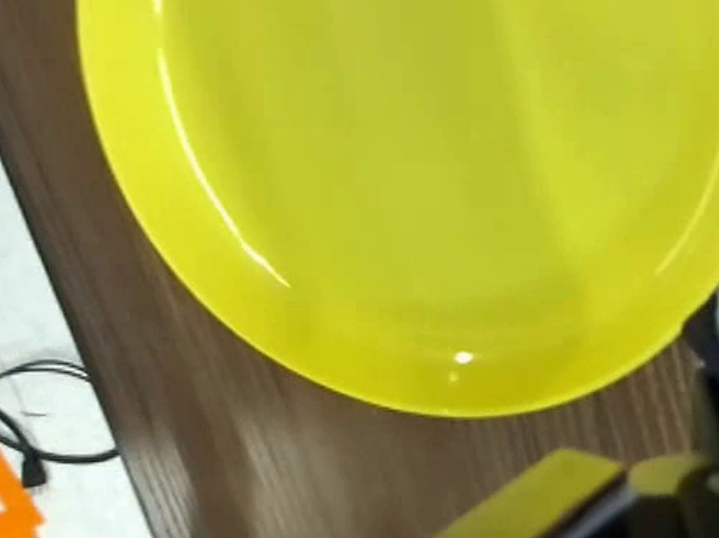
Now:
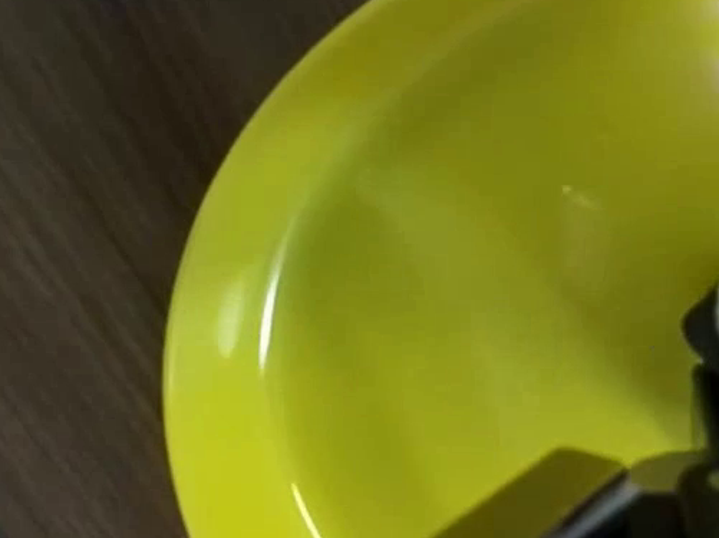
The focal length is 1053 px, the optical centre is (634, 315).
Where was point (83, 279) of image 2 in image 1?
out of view
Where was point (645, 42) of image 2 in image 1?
out of view
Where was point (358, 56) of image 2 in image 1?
out of view
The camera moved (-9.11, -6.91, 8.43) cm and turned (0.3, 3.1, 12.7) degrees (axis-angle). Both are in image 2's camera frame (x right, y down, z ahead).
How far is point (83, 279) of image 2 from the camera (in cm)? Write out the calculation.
In image 1: out of view, so can't triangulate
Depth by eye: about 19.4 cm
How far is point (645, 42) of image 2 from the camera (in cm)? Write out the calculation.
In image 1: out of view, so can't triangulate
Depth by eye: about 17.0 cm
